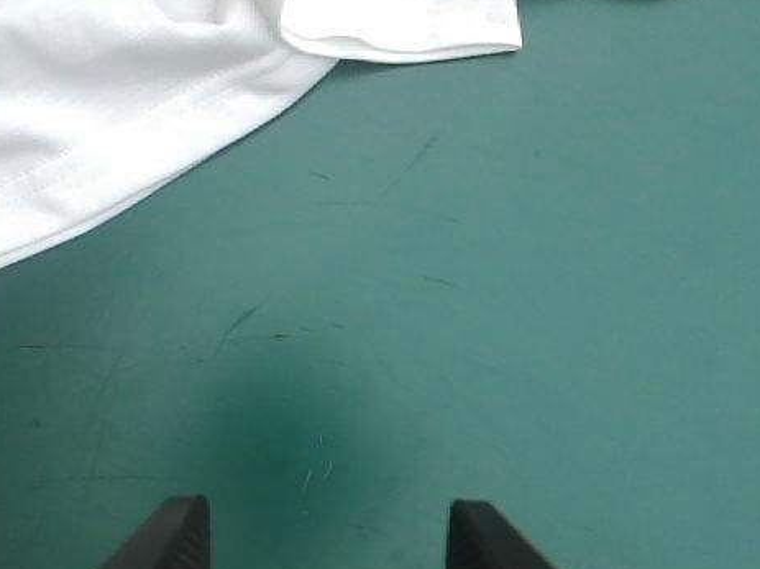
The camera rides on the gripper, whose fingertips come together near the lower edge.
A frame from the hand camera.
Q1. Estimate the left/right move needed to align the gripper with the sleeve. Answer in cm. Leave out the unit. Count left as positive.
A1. -1.8

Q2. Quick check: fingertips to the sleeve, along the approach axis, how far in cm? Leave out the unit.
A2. 18.5

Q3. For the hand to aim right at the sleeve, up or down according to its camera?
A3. up

